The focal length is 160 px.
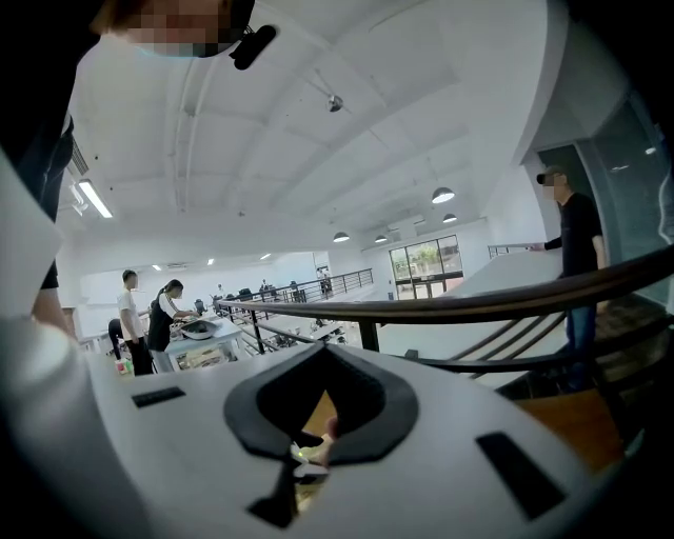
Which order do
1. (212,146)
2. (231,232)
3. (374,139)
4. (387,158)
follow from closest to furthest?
(212,146) < (374,139) < (387,158) < (231,232)

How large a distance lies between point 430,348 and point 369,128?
3573mm

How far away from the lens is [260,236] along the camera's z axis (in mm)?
4401

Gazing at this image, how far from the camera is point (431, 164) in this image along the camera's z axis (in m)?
3.348

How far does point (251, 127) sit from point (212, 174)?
1.291 metres

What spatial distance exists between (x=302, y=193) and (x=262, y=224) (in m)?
1.494

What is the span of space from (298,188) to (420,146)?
316.5 cm

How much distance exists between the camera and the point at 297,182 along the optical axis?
11.627 feet

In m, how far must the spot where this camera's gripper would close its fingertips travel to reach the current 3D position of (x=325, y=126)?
3.247

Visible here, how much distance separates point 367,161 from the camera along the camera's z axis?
3.280 meters

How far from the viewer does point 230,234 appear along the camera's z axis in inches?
150.38

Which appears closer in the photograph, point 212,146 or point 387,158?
point 212,146

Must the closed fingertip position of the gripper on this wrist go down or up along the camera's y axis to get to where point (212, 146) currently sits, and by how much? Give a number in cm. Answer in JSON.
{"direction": "up", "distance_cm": 202.8}

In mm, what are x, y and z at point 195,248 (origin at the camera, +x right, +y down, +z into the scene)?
(-3273, -484, 3215)

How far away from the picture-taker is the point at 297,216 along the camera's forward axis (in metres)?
5.248

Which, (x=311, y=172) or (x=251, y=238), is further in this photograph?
(x=251, y=238)

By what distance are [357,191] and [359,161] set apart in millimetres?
1183

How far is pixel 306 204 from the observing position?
4881 mm

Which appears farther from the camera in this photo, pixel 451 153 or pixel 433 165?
pixel 433 165

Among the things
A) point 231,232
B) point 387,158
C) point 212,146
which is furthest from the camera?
point 231,232

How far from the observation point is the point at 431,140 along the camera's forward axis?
2569mm

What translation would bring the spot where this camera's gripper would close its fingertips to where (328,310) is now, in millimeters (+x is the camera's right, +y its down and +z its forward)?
(1, 134, 600)

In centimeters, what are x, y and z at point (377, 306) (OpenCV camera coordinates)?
(17.0, 13.5, 54.3)

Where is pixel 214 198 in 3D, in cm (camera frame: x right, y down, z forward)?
(-277.5, -170.0, 318.1)

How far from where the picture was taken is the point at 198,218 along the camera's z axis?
10.620 feet

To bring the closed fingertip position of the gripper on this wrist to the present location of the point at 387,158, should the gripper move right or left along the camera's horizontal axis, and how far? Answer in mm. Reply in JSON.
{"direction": "right", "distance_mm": 1374}

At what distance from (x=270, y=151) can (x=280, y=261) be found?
4.310m
